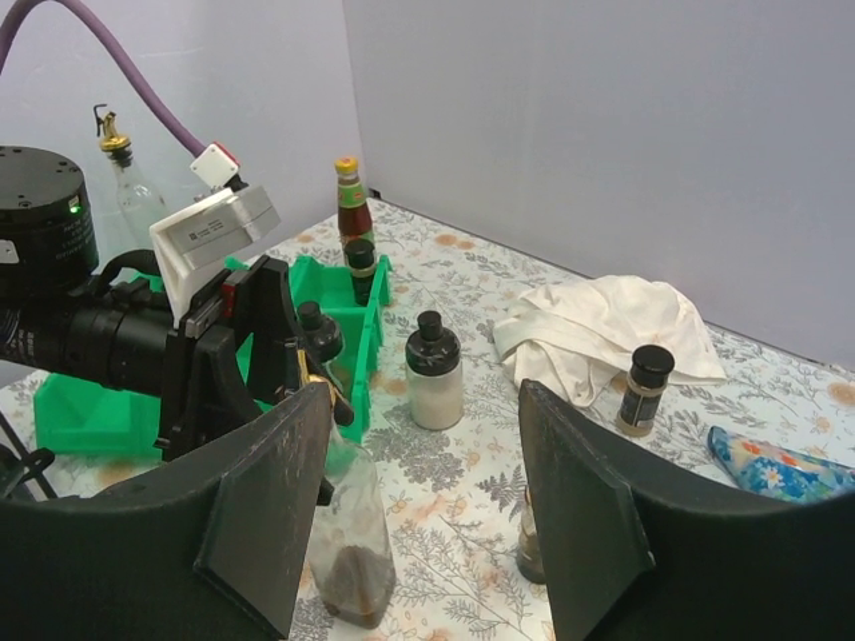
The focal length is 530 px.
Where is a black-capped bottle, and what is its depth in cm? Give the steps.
Pixel: (434, 366)
Edge pixels: (406, 372), (461, 369)
Span in pixels = √((461 − 406)² + (372 − 369)²) = 55 px
Actual span ≈ 5.8 cm
Distance from the camera = focal length × actual span / span in pixels = 530 × 5.8 / 55 = 55.9 cm
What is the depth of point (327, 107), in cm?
96.4
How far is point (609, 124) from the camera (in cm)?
70.9
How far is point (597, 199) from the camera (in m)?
0.78
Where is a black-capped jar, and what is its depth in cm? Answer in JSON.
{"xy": [651, 370], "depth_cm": 52.2}
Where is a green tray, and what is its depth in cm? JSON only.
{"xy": [84, 417], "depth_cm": 62.7}
